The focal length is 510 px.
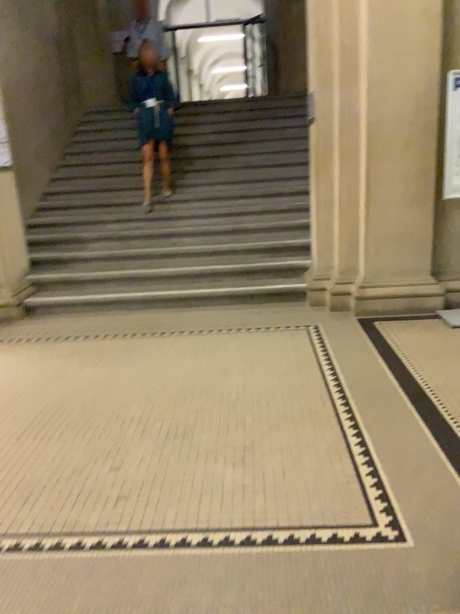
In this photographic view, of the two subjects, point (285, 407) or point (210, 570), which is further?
point (285, 407)

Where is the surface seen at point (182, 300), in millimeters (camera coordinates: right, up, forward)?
(-454, 4, 4969)

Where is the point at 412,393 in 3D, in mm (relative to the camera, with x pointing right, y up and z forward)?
(1036, -526, 2904)

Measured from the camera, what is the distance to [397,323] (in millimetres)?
3990

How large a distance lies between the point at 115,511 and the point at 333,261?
3.00 m

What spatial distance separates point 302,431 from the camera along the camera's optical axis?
2.58 meters

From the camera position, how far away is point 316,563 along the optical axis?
1.76 meters

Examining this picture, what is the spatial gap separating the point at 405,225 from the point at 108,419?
2.78 metres

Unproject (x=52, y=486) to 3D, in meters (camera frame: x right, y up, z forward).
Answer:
(-0.78, -0.82, 2.26)

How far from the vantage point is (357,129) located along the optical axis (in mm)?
4094

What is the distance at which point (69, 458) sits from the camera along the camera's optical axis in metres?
2.48

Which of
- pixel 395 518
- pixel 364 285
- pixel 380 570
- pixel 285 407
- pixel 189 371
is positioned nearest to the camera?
pixel 380 570

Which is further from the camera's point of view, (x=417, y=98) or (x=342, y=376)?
(x=417, y=98)

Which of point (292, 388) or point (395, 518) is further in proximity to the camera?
point (292, 388)

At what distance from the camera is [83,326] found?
442 centimetres

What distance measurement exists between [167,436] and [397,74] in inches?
122

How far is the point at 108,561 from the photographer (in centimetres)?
182

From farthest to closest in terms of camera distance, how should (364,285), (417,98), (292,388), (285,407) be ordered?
(364,285), (417,98), (292,388), (285,407)

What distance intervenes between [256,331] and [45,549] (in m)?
2.42

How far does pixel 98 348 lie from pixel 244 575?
2618 mm

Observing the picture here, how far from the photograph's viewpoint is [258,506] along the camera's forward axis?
2061mm

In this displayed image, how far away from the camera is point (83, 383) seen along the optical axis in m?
3.36

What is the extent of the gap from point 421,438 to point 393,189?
7.48 feet
